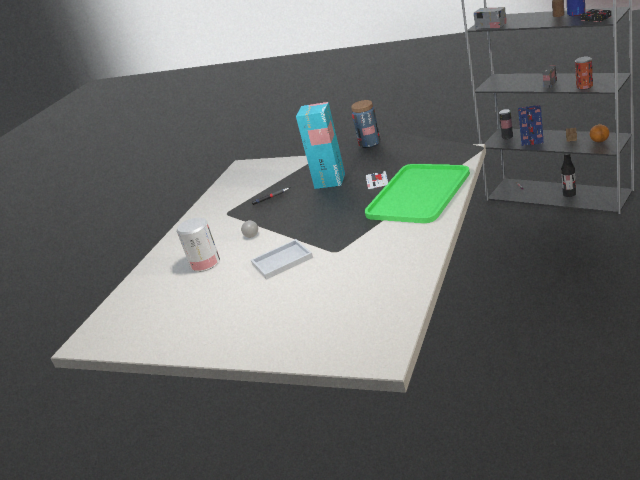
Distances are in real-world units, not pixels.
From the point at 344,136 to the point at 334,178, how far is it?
2.829 meters

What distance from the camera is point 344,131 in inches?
187.62

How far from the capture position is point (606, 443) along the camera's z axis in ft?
7.043

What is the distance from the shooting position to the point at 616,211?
319.3cm

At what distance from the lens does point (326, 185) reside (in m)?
1.927

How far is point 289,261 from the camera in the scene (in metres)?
1.638

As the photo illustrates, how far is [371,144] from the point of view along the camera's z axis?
6.834 feet

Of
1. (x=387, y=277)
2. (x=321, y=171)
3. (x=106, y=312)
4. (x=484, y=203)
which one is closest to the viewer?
(x=387, y=277)

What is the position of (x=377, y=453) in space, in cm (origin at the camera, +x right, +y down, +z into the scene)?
(18.5, 68.8, 231.5)

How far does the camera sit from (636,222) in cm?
309.9

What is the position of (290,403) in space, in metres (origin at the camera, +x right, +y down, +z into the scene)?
(-0.107, 0.594, 2.612)

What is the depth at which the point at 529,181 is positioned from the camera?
360.4 cm

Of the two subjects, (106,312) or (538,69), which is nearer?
(106,312)

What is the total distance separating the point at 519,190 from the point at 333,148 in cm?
192.3

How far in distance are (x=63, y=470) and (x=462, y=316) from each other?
1.589 m

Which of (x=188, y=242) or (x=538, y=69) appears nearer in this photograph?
(x=188, y=242)

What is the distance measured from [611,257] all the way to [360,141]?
140.3 cm
